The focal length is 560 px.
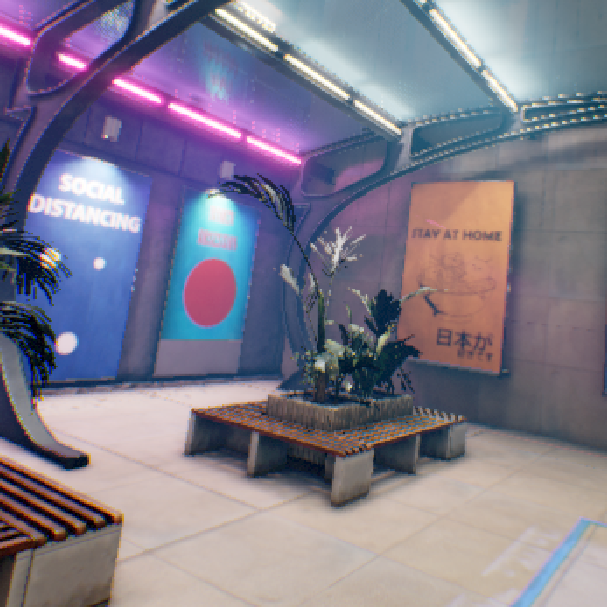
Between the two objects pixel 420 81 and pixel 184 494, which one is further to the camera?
pixel 420 81

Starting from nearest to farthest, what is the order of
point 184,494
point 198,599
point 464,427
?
point 198,599 → point 184,494 → point 464,427

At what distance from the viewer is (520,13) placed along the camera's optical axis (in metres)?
13.0

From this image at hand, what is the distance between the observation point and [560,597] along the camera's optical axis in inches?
205

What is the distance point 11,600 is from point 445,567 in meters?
3.57

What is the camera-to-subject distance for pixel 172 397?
12.5 metres

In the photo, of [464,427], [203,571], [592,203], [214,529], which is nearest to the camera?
[203,571]

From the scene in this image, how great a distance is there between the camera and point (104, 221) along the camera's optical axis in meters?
11.8

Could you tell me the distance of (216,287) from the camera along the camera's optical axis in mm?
14433

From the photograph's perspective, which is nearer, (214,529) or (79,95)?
(214,529)

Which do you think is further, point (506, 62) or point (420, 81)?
point (420, 81)

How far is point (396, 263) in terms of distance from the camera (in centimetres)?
1485

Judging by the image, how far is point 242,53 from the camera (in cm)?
2488

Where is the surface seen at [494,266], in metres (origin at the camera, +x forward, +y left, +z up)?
(12.32, -4.34, 0.88)

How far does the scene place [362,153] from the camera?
15716 mm

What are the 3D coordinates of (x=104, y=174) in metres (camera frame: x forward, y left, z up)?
(11.65, 4.01, 2.73)

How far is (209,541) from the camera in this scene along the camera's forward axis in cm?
582

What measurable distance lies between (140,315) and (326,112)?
8.25 m

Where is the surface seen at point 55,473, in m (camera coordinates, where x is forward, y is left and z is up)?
(7.33, 2.84, -1.88)

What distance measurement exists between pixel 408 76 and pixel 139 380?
1049 cm

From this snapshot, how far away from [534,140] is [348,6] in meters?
7.82

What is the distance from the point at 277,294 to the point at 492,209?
6.77 meters

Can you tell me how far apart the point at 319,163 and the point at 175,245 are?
15.8ft
